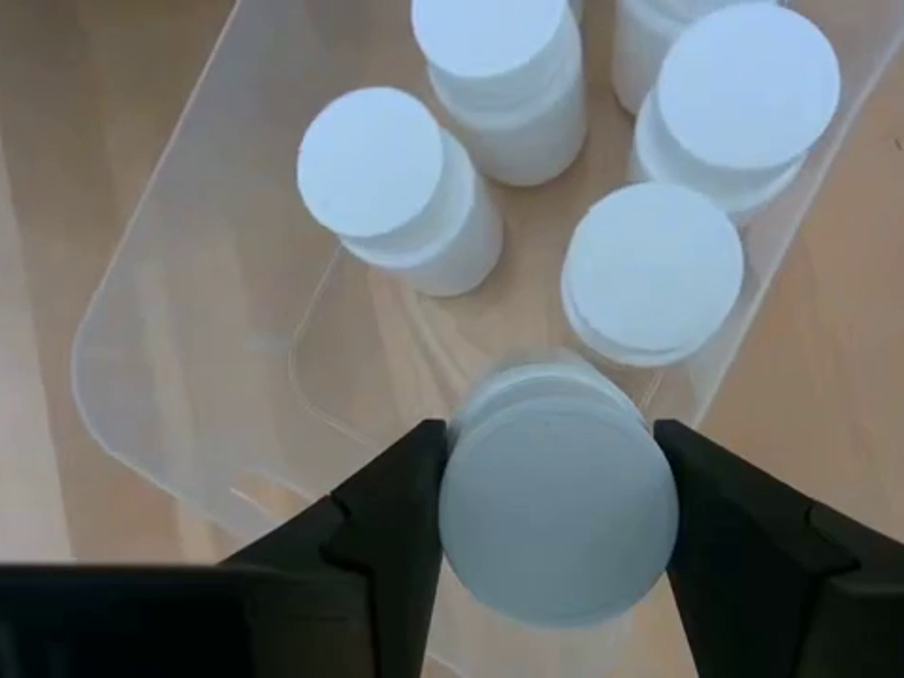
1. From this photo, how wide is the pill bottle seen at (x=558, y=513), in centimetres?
3.4
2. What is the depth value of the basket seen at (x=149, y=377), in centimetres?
22.6
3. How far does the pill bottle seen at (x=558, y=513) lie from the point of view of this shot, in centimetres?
8.7
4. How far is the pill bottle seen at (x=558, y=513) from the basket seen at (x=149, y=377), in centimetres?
19.3
